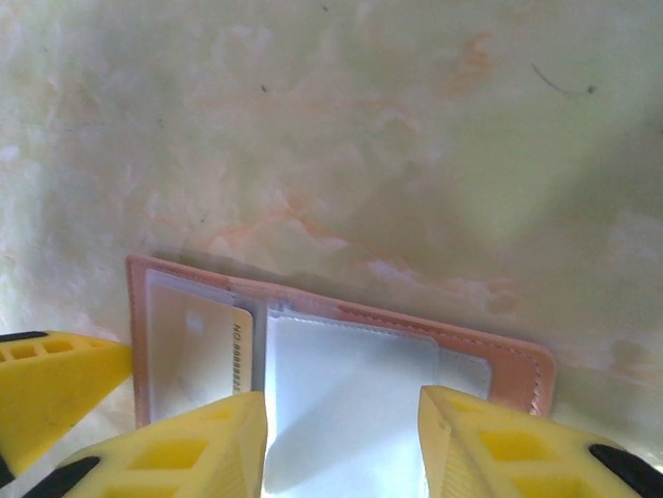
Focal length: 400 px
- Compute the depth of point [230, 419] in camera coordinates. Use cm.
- 7.6 cm
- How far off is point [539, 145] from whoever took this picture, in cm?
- 9.3 cm
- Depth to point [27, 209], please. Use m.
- 0.220 m
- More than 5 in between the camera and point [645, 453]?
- No
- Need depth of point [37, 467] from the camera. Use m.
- 0.259 m
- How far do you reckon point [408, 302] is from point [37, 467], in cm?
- 28.7 cm
